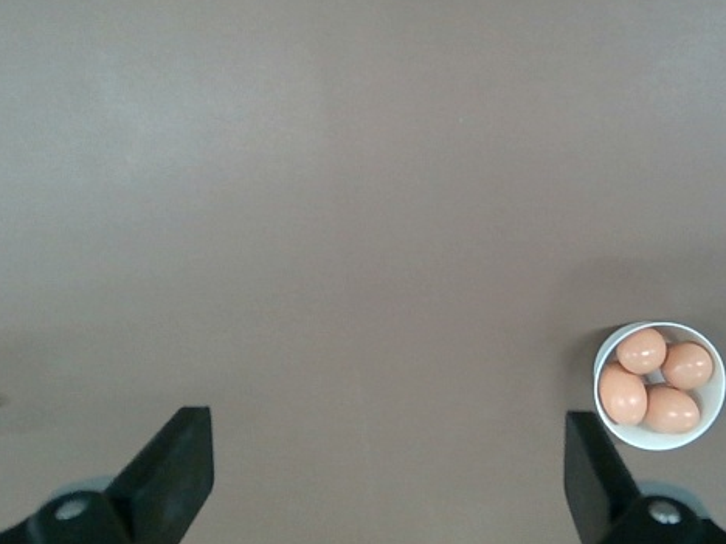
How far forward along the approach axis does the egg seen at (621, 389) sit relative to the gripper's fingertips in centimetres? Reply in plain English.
About 35.2 cm along the axis.
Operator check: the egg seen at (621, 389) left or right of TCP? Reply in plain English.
Right, as far as I can tell.
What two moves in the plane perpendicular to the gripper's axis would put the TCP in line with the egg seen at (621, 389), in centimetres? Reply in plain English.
It's 18.1 cm right and 14.6 cm down.
